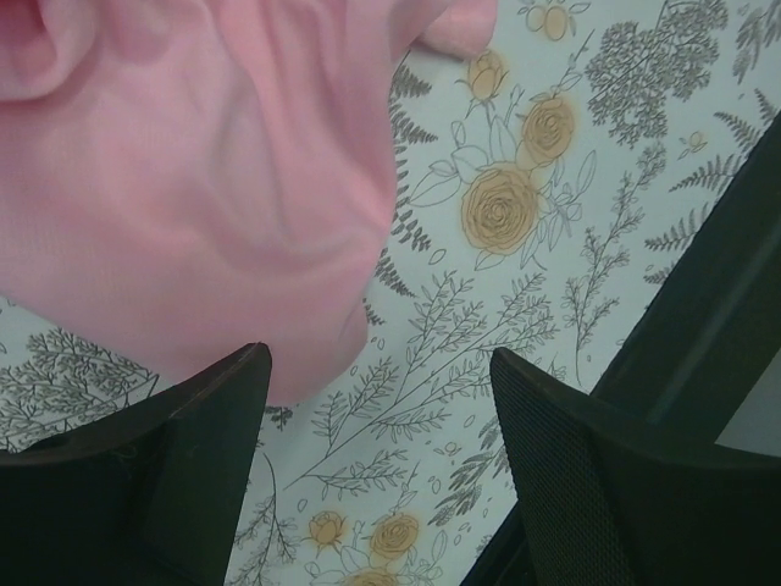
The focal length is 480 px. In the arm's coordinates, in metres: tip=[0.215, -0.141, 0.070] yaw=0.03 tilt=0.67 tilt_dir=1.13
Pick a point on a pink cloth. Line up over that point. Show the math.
Pink cloth: pixel (199, 173)
Going straight down, the gripper lands at: (340, 313)
Offset right in the picture ≈ -0.046 m
Offset up in the picture ≈ 0.054 m
Picture right, in the arm's axes = (cos(yaw), sin(yaw)) = (cos(0.03), sin(0.03)) = (1.000, 0.030)
Picture up, in the arm's axes = (-sin(yaw), cos(yaw)) = (-0.030, 1.000)
Move = offset right × picture right + offset up × picture up = -0.046 × (1.000, 0.030) + 0.054 × (-0.030, 1.000) = (-0.048, 0.053) m
Target = tip + move = (0.215, -0.141) + (-0.048, 0.053) = (0.167, -0.088) m
Distance to move = √((-0.048)² + 0.053²) = 0.072 m
Lined up before the move (within 0.02 m)? 0.072 ≥ 0.02, so no
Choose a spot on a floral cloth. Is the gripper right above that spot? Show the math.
Floral cloth: pixel (565, 159)
Going straight down, the gripper lands at: (340, 313)
Offset right in the picture ≈ 0.112 m
Offset up in the picture ≈ 0.059 m
Picture right, in the arm's axes = (cos(yaw), sin(yaw)) = (cos(0.03), sin(0.03)) = (1.000, 0.030)
Picture up, in the arm's axes = (-sin(yaw), cos(yaw)) = (-0.030, 1.000)
Move = offset right × picture right + offset up × picture up = 0.112 × (1.000, 0.030) + 0.059 × (-0.030, 1.000) = (0.110, 0.062) m
Target = tip + move = (0.215, -0.141) + (0.110, 0.062) = (0.325, -0.079) m
Distance to move = √(0.110² + 0.062²) = 0.126 m
Lined up (within 0.02 m)? 0.126 ≥ 0.02, so no
